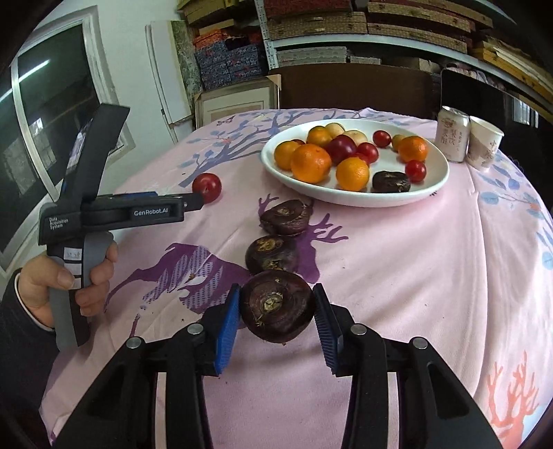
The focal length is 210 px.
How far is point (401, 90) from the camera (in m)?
0.722
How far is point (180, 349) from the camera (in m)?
0.062
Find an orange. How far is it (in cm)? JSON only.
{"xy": [311, 162], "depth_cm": 21.7}
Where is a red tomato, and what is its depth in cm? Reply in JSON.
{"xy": [206, 184], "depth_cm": 24.5}
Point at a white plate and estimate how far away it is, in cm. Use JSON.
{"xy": [327, 190], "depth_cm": 17.9}
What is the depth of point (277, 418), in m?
0.093
